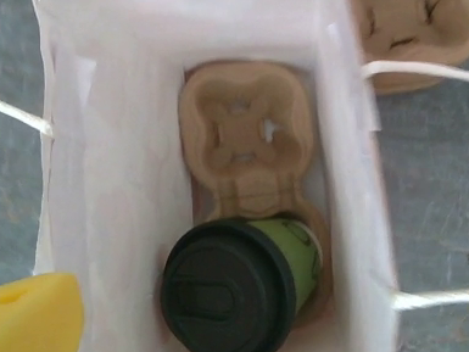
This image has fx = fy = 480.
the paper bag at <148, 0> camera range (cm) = 23.5
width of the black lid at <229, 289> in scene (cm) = 8.6
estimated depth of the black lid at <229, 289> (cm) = 27.6
